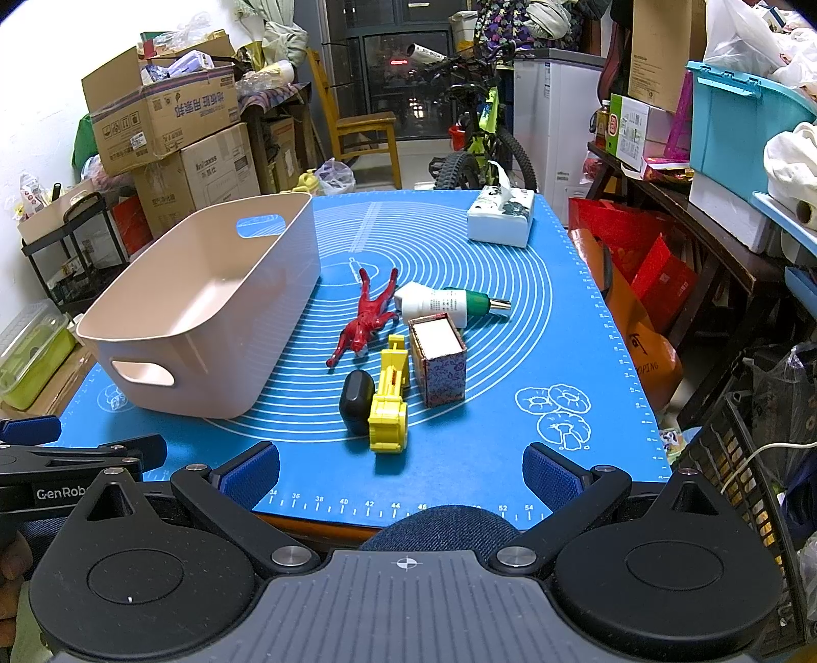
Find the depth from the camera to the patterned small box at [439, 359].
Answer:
0.298 metres.
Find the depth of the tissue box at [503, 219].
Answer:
0.512 metres.
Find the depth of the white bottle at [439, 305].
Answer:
0.356 metres.
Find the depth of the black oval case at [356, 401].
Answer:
0.291 metres.
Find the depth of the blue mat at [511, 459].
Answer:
0.289 metres.
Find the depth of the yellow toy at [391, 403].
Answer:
0.285 metres.
